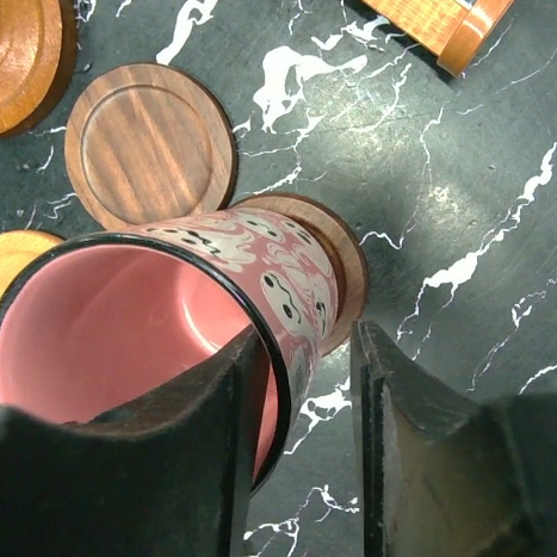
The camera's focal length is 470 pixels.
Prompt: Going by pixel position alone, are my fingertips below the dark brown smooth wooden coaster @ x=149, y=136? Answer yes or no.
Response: Yes

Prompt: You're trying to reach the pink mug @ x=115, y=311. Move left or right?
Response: Left

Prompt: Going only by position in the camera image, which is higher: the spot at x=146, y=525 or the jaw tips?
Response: The jaw tips

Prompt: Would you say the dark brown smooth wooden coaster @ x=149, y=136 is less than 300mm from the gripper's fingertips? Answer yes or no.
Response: Yes

